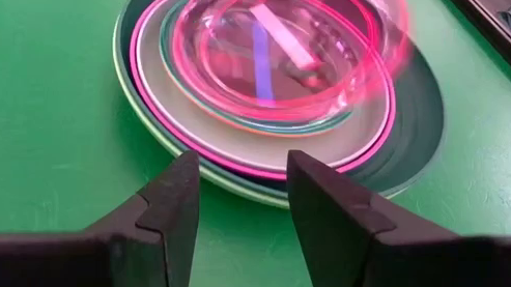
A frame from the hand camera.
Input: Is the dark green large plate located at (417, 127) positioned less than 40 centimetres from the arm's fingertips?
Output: Yes
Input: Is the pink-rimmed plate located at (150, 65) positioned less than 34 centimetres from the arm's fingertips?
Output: Yes
